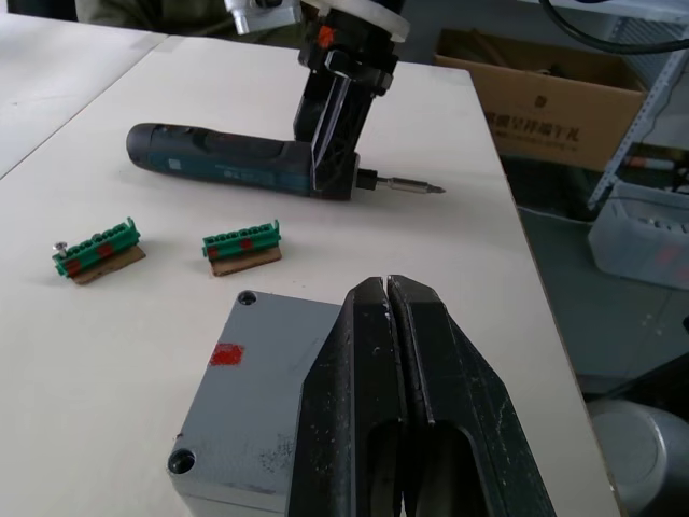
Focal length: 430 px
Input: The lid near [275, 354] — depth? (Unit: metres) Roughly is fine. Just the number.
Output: 0.16
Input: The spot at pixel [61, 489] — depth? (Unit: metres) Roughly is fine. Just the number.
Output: 0.17
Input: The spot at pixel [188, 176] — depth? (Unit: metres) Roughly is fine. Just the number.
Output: 0.32
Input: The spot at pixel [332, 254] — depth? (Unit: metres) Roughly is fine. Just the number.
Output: 0.28
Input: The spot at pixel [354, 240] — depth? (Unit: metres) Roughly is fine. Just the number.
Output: 0.29
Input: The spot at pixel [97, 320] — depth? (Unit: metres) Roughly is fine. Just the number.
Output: 0.23
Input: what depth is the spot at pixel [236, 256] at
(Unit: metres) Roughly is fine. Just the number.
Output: 0.27
